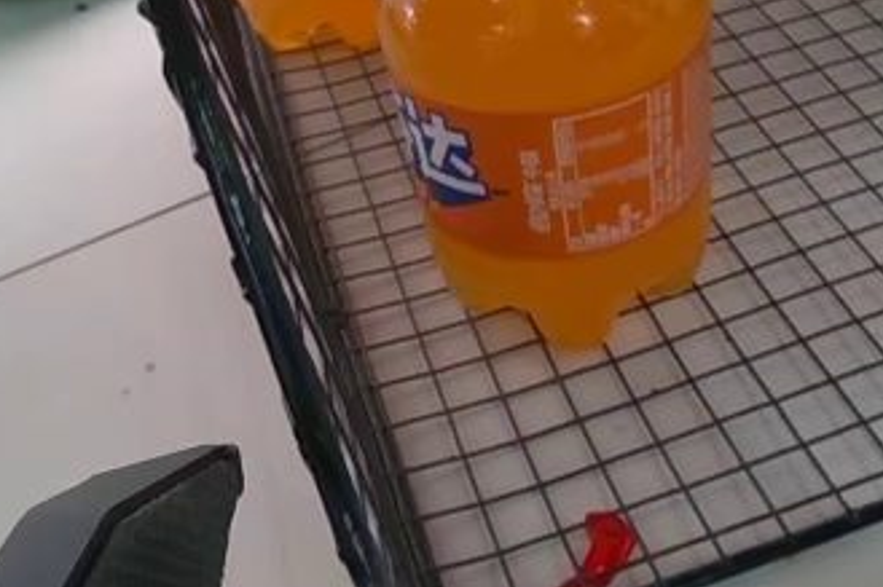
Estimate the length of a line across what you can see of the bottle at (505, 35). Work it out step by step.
True size ≈ 5.9 cm
Edge pixels: (382, 43), (709, 24)
Apparent size = √((709 − 382)² + (43 − 24)²) = 328 px
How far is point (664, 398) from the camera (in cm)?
22.5
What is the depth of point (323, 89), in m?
0.31
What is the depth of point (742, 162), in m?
0.27
